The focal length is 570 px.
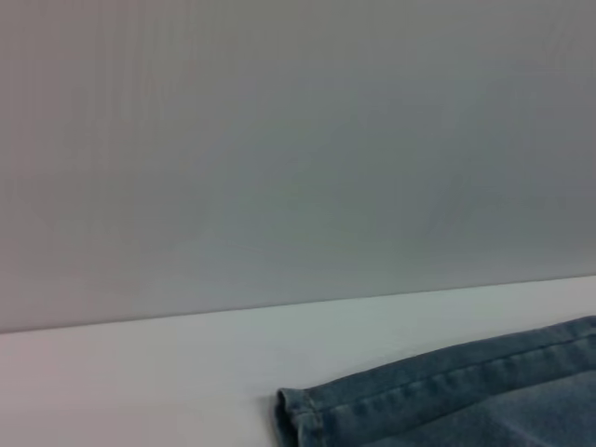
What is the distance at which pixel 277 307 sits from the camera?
37.0cm

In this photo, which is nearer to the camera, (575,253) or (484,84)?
(484,84)

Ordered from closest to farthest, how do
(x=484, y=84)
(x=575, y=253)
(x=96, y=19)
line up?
(x=96, y=19) → (x=484, y=84) → (x=575, y=253)

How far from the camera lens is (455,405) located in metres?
0.34

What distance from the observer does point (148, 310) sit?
0.34 meters

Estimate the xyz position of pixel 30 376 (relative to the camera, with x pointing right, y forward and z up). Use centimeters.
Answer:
(-13.3, 29.2, -7.7)

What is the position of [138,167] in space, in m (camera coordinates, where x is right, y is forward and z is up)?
(-0.073, 0.269, 0.028)

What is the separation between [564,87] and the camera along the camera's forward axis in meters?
0.32

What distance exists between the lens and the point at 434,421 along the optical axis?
0.33m

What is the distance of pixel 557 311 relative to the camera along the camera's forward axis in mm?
436

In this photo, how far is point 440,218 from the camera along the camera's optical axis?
0.37 metres

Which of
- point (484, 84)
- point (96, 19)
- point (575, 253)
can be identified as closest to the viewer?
point (96, 19)

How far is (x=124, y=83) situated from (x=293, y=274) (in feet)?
0.54

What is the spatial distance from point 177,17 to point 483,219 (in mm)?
247

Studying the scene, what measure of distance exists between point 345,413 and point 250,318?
0.08 m

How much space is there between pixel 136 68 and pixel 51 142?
0.05m

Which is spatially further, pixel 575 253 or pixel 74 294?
pixel 575 253

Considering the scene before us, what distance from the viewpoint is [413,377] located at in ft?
1.13

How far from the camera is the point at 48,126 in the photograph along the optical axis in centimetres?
24.1

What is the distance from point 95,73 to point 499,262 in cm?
31.8

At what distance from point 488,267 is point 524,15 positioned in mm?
200

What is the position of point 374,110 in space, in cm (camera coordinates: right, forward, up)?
(4.3, 29.2, 6.0)
